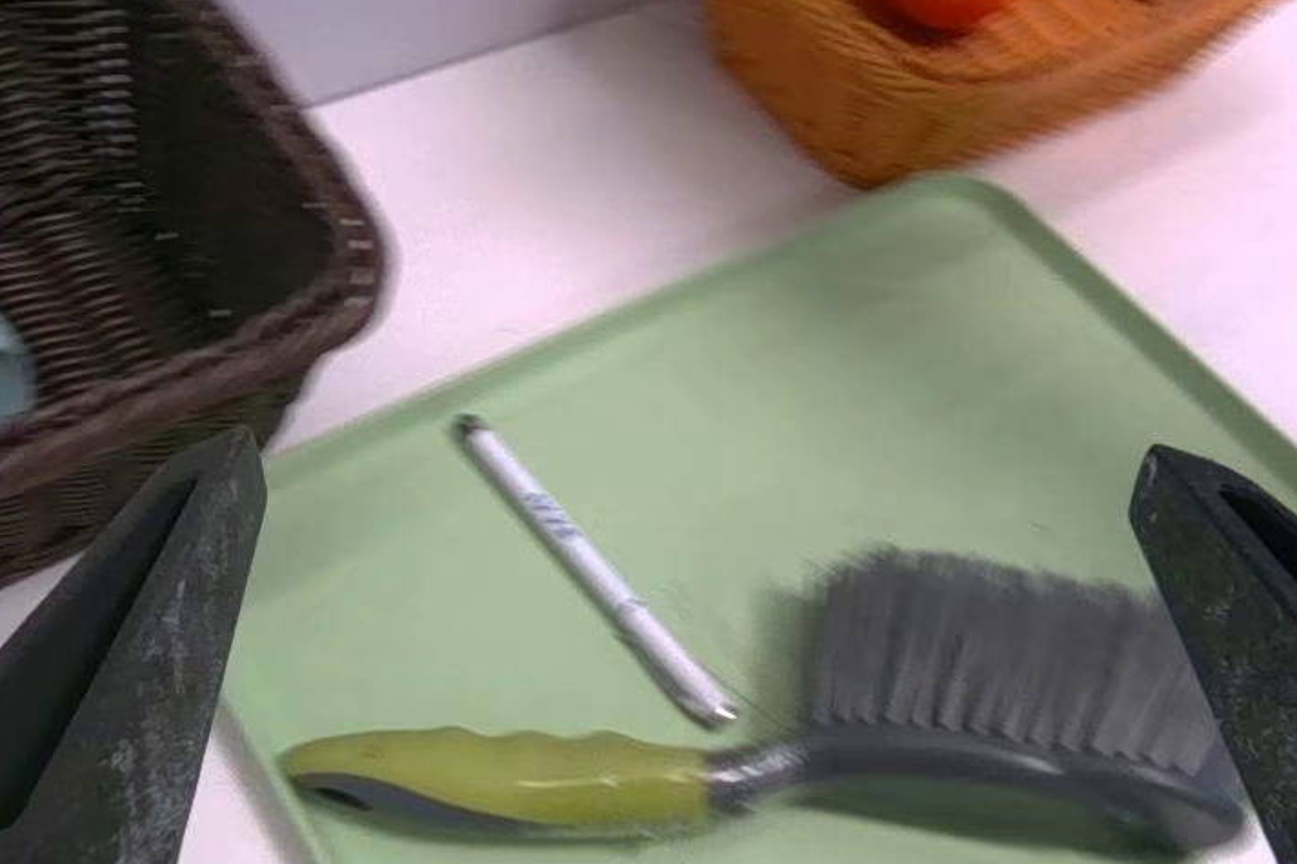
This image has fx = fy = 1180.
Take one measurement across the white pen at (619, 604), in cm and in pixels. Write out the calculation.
Real span ~ 13.8 cm
Edge pixels: (456, 422), (724, 722)
Apparent span = sqrt((724 - 456)**2 + (722 - 422)**2) = 402 px
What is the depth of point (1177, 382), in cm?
46.8
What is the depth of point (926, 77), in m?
0.425
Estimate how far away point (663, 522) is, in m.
0.402
